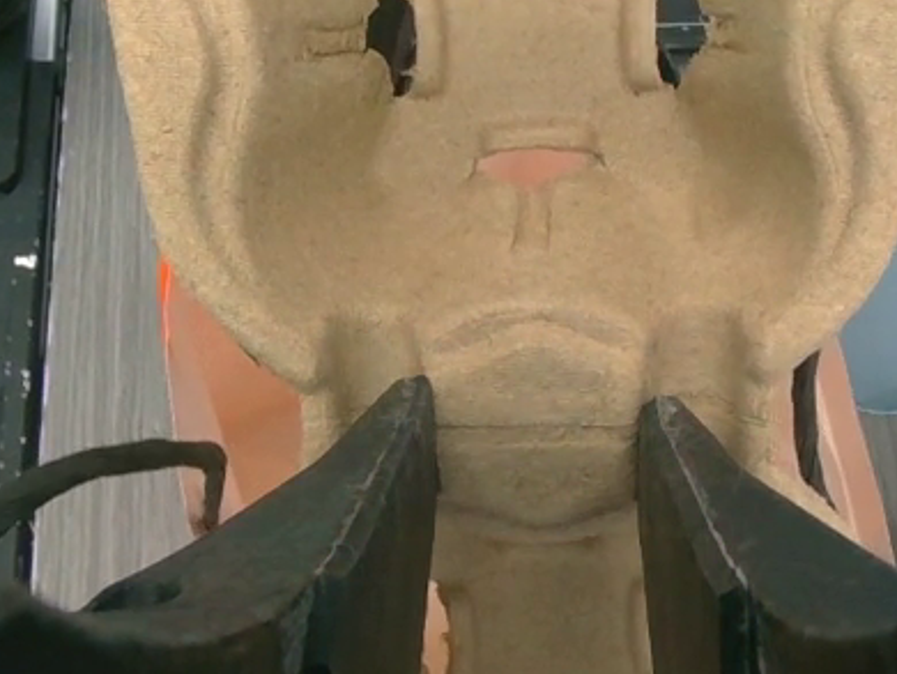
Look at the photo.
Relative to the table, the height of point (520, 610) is 0.30 m.
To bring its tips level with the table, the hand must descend 0.32 m.
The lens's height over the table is 0.46 m.
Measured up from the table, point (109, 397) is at 0.00 m.
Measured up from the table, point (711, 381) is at 0.34 m.
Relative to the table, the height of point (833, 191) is 0.36 m.
